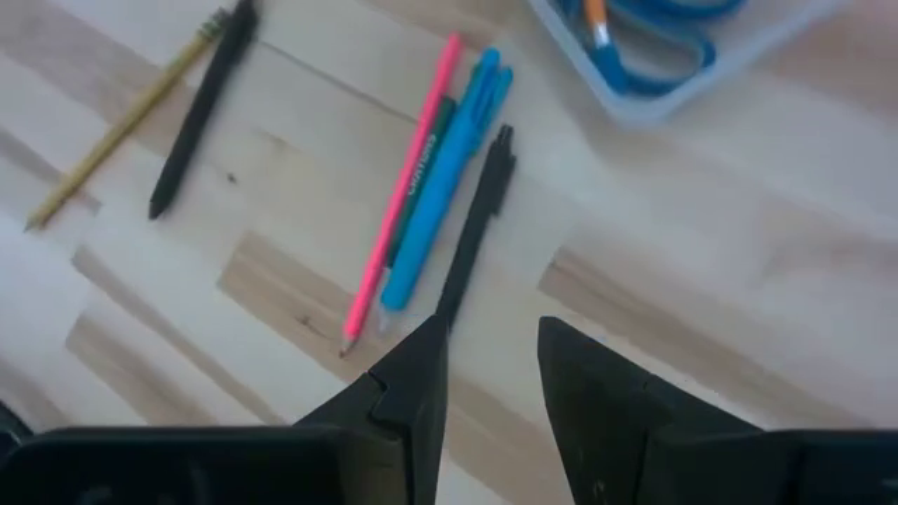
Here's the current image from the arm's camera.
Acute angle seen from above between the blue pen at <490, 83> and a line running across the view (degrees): 64
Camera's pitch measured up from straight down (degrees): 15
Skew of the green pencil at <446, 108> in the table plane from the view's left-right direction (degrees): 69
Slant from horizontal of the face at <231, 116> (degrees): 0
